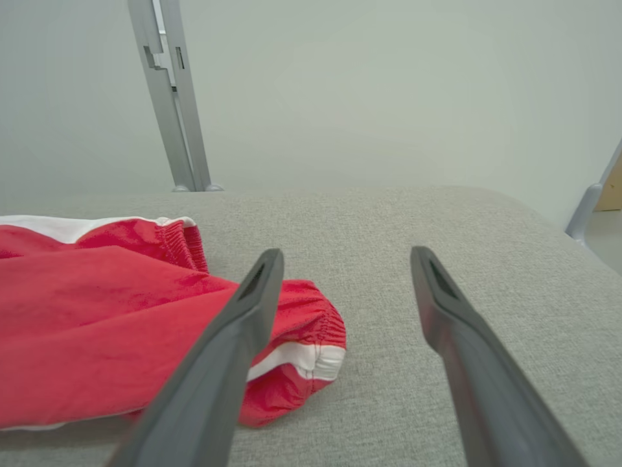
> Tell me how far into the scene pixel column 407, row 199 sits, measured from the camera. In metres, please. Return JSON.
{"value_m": 0.398}
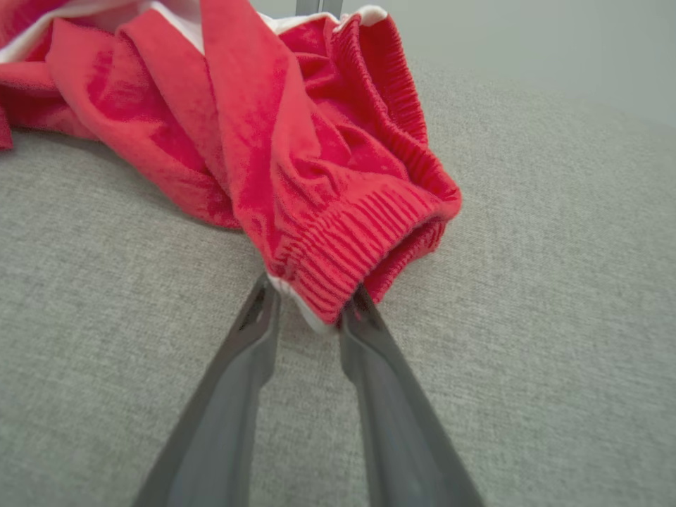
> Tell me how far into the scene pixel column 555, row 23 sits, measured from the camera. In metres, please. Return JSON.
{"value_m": 0.534}
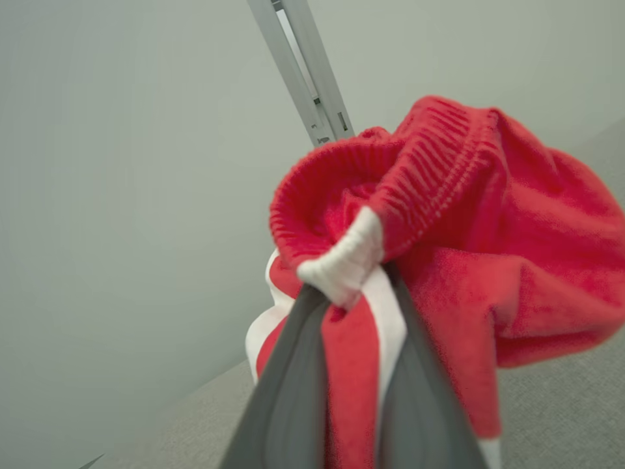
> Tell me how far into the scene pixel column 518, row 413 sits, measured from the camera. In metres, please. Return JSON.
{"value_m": 0.225}
